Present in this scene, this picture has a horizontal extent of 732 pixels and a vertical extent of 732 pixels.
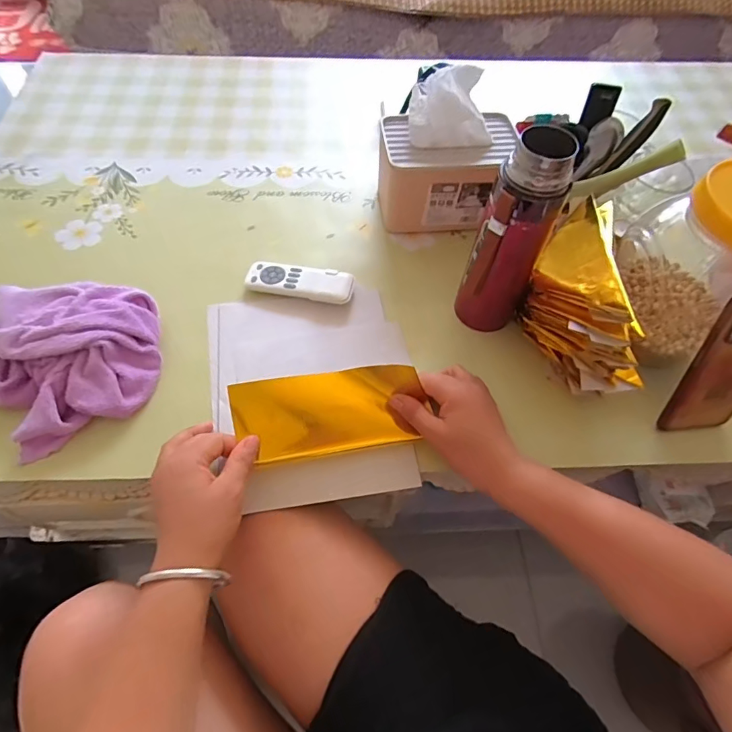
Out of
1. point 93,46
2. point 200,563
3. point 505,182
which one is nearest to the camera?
point 200,563

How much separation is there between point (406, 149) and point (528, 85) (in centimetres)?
54.3

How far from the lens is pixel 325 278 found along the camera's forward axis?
546mm

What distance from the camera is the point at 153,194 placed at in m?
0.636

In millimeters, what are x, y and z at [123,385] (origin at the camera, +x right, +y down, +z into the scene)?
(-242, 19, 457)

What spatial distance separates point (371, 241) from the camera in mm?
600

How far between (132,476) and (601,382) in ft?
1.566

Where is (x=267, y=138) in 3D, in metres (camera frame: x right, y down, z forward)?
(-0.151, -0.350, 0.704)

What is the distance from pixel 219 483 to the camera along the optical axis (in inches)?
14.44

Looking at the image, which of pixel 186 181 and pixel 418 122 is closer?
pixel 418 122

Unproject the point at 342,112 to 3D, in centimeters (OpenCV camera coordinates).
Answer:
(-3.8, -40.5, 73.2)

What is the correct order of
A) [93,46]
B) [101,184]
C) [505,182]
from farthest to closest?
1. [93,46]
2. [101,184]
3. [505,182]

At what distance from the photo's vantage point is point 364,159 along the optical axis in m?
0.681

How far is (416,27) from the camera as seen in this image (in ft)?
3.739

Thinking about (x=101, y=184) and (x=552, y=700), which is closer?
(x=552, y=700)

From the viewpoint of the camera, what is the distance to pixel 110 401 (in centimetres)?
44.8

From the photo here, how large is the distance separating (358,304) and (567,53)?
3.598 feet

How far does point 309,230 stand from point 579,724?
1.949ft

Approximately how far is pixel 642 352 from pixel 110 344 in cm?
55.3

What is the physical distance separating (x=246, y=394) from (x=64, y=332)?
19.8 centimetres

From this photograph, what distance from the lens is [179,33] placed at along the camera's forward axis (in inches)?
44.64

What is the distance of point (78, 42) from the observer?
114.8cm

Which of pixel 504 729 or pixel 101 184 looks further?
pixel 101 184
